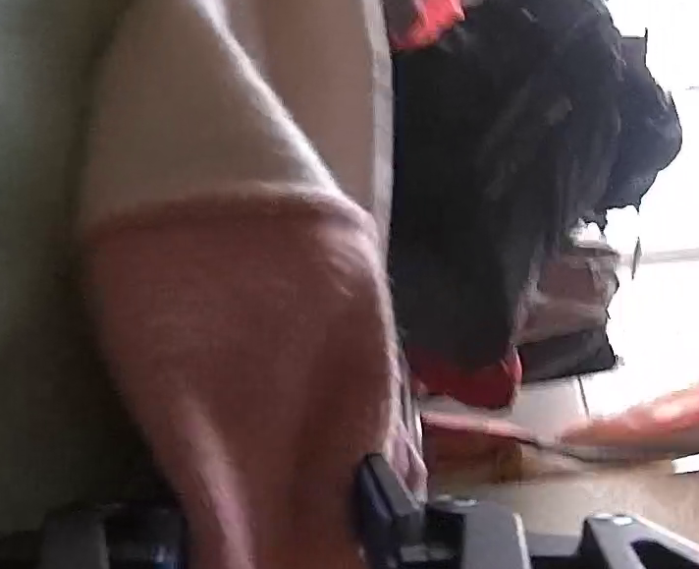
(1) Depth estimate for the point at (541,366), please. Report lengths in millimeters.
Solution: 2192 millimeters
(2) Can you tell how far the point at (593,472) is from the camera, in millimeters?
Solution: 2117 millimeters
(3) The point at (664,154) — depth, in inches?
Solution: 72.3 inches
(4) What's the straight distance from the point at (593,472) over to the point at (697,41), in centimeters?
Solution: 164.3 centimeters
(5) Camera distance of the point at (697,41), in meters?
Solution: 2.469 meters
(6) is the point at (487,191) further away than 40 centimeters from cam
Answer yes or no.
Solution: Yes
